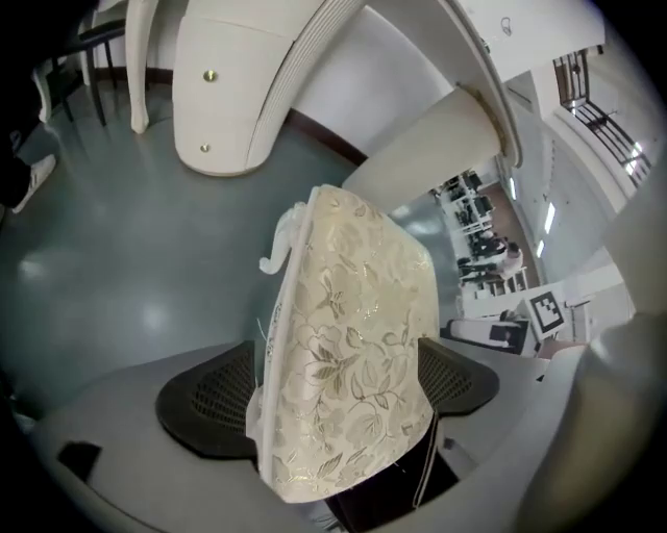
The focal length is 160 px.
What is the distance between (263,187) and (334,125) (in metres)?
0.560

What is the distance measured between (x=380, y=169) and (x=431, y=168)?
0.196 meters

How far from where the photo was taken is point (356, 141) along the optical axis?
764 mm

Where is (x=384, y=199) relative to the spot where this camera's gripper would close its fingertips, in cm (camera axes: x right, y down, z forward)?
(18.9, -33.7, 52.8)

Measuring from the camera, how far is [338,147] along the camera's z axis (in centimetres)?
80.2

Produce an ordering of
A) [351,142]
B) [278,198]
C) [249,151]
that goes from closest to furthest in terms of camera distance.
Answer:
1. [249,151]
2. [278,198]
3. [351,142]

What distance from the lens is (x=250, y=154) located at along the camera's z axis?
394mm

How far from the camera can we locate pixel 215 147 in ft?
0.973

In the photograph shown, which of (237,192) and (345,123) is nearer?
(237,192)

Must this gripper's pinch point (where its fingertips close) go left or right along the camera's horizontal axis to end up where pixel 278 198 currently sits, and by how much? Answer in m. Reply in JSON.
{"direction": "left", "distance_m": 0.225}

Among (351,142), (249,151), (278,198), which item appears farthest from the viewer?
(351,142)

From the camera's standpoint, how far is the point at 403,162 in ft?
1.651

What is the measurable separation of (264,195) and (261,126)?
22.8 centimetres

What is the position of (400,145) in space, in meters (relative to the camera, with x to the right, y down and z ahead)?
(0.230, -0.443, 0.479)

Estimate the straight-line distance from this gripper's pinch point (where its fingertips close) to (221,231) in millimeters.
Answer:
470

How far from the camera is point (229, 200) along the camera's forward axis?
42.5 cm

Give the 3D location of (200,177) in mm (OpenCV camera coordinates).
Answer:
(-445, -284, 375)

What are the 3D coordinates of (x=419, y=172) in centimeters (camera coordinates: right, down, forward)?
(30.3, -34.7, 50.3)

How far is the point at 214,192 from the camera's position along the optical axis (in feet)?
1.308

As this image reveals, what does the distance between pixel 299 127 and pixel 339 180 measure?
379 millimetres

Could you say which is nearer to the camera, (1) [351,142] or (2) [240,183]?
(2) [240,183]

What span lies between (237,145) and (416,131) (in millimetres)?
576

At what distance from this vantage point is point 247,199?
461mm

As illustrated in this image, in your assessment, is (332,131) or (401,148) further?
(332,131)

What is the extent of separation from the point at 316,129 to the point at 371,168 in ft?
1.435

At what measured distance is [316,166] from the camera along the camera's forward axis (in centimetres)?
70.0
